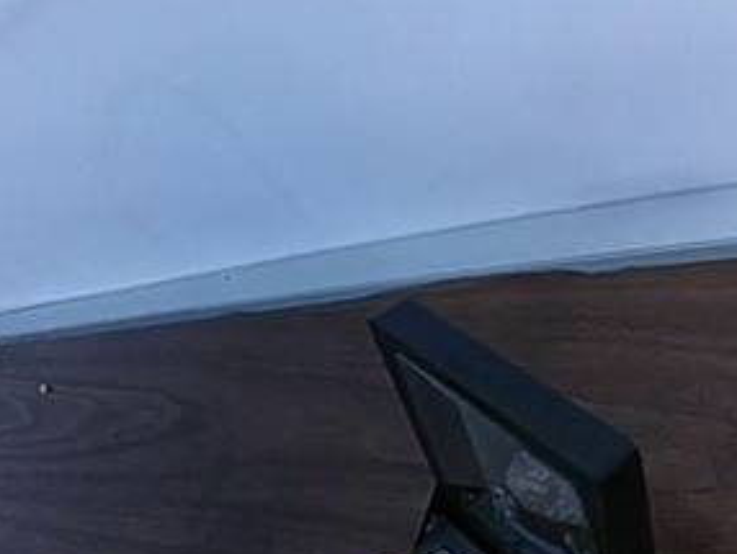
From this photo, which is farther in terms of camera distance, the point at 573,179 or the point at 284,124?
the point at 284,124

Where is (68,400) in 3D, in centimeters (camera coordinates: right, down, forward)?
(-15.1, 6.0, 41.8)

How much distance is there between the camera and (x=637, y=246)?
0.848 ft

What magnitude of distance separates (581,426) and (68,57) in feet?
0.805

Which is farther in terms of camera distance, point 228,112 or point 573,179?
point 228,112

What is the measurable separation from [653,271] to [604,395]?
0.038 m

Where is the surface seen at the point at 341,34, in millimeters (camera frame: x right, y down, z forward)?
(-8, -71, 252)

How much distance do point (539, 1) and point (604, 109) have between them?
4.2 centimetres

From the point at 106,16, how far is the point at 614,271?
0.183 m

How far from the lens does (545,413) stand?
14.3cm

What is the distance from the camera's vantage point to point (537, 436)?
14.0cm

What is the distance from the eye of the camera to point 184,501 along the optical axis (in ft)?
1.022

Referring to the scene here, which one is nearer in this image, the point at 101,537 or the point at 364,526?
the point at 364,526

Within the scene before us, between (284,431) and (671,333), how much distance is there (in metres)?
0.139

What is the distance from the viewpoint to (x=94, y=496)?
0.356 meters

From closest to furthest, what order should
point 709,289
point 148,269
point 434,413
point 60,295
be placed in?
point 434,413 → point 709,289 → point 148,269 → point 60,295

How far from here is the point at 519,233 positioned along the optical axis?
0.972 feet

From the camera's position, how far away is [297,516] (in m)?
0.268

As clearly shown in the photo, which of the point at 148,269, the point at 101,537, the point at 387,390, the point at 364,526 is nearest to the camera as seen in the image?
the point at 364,526

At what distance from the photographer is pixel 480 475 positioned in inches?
7.15

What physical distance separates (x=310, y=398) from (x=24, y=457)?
21.0 cm

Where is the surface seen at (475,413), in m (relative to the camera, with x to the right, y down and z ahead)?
(0.020, 0.025, 0.161)

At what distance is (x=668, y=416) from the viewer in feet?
0.664
